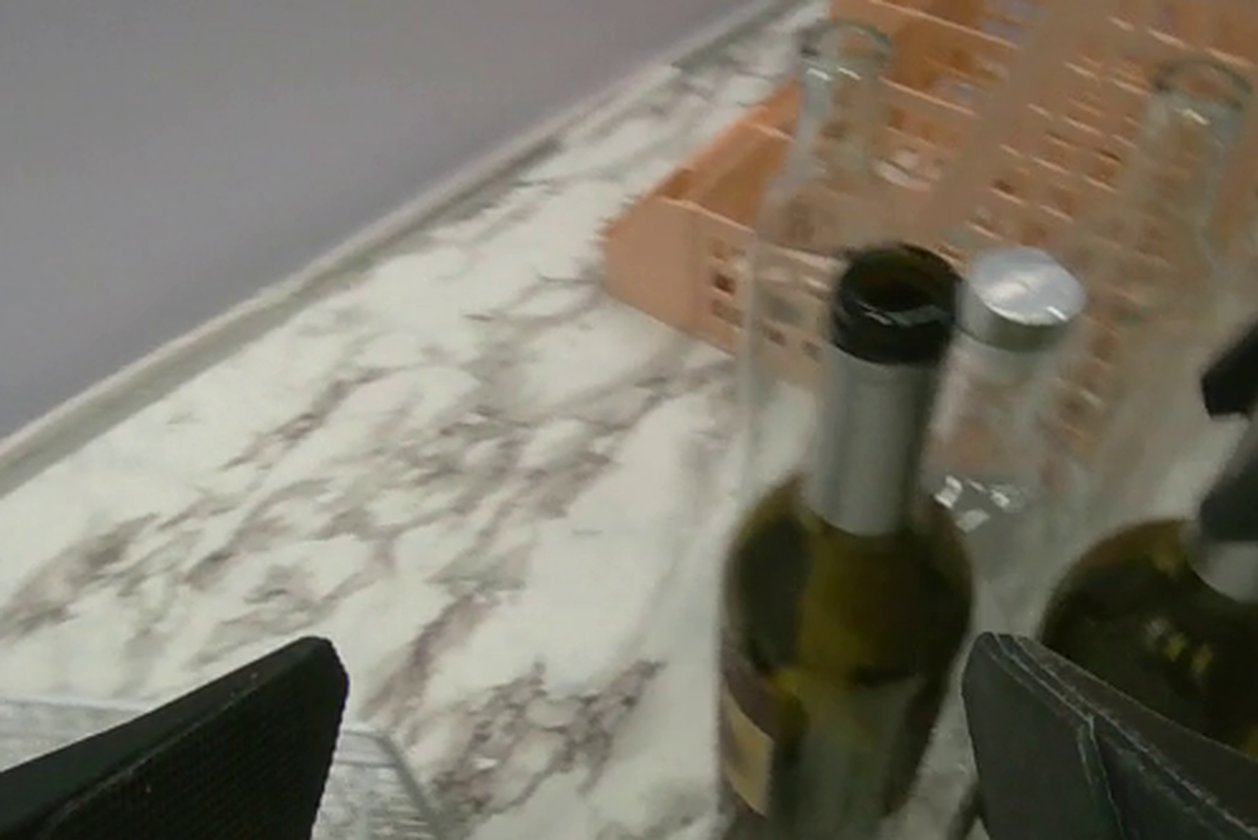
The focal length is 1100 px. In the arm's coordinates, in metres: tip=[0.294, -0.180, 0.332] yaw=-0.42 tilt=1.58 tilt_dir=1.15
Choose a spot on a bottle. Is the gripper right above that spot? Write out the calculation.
Bottle: at (848, 567)
Going straight down, the gripper lands: below the image
Gap right in the image ≈ 0.042 m
Gap up in the image ≈ 0.091 m
Image right, in the arm's axes = (cos(yaw), sin(yaw)) = (cos(-0.42), sin(-0.42)) = (0.913, -0.408)
Image up, in the arm's axes = (-sin(yaw), cos(yaw)) = (0.408, 0.913)
Move = gap right × image right + gap up × image up = 0.042 × (0.913, -0.408) + 0.091 × (0.408, 0.913) = (0.075, 0.066) m
New position = tip + move = (0.294, -0.180) + (0.075, 0.066) = (0.369, -0.114) m
Distance to move = √(0.075² + 0.066²) = 0.100 m
Lined up (within 0.02 m)? 0.100 ≥ 0.02, so no
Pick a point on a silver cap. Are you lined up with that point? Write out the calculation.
Silver cap: at (1020, 305)
Going straight down, the gripper lands: below the image
Gap right in the image ≈ 0.094 m
Gap up in the image ≈ 0.164 m
Image right, in the arm's axes = (cos(yaw), sin(yaw)) = (cos(-0.42), sin(-0.42)) = (0.913, -0.408)
Image up, in the arm's axes = (-sin(yaw), cos(yaw)) = (0.408, 0.913)
Move = gap right × image right + gap up × image up = 0.094 × (0.913, -0.408) + 0.164 × (0.408, 0.913) = (0.153, 0.111) m
New position = tip + move = (0.294, -0.180) + (0.153, 0.111) = (0.447, -0.069) m
Distance to move = √(0.153² + 0.111²) = 0.189 m
Lined up (within 0.02 m)? 0.189 ≥ 0.02, so no
